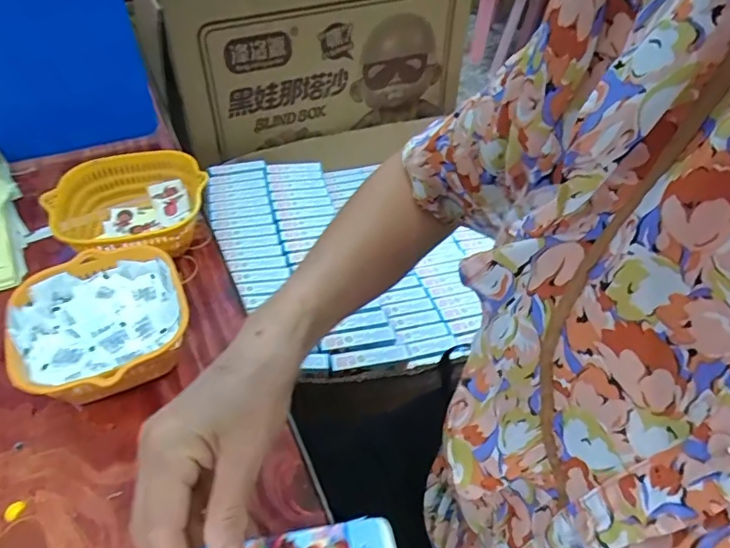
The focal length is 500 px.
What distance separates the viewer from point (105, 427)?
0.394 m

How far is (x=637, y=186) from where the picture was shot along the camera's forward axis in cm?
20.5

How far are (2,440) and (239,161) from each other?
552mm

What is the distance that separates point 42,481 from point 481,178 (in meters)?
0.391

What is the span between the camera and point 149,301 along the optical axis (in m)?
0.441

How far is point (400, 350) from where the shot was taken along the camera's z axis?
0.591m

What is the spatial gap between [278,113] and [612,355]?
2.456 ft

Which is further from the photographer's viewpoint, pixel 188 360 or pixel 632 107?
pixel 188 360

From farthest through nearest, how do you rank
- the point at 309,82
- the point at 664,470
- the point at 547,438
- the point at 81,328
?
the point at 309,82
the point at 81,328
the point at 547,438
the point at 664,470

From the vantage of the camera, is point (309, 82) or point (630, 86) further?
point (309, 82)

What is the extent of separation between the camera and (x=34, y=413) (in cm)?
40.0

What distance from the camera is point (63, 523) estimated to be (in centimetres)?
34.3

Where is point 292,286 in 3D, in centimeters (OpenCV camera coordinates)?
(-4.7, 0.8, 32.2)

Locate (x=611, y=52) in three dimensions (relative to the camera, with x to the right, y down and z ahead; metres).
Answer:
(0.110, -0.099, 0.233)

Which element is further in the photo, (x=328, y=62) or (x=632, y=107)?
(x=328, y=62)

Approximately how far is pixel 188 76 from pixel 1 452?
0.573m

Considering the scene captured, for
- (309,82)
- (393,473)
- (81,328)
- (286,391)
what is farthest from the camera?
(309,82)

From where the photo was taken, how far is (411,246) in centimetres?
38.6

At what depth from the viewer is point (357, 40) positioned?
82.3cm

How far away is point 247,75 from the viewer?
2.552 feet

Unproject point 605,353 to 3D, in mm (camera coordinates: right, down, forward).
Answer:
(96, 32, 207)

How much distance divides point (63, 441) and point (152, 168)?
0.311m

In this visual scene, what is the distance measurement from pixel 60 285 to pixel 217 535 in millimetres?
302
